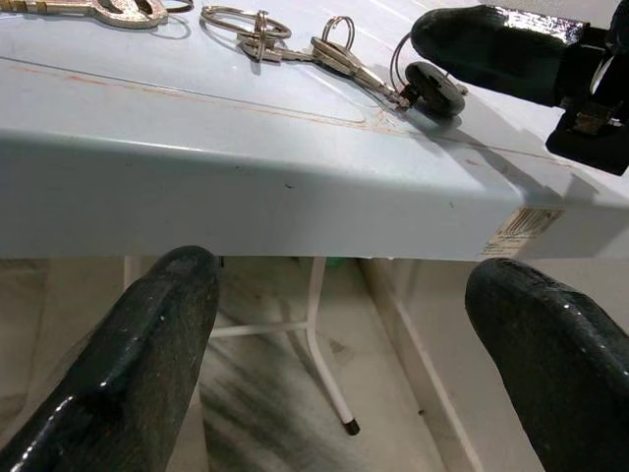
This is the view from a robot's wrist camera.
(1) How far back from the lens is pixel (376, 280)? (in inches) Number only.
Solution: 42.6
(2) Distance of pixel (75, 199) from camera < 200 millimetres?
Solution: yes
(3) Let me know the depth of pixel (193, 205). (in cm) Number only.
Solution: 12.1
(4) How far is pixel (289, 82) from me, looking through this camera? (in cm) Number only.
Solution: 16.7
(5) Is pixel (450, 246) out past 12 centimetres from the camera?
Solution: yes
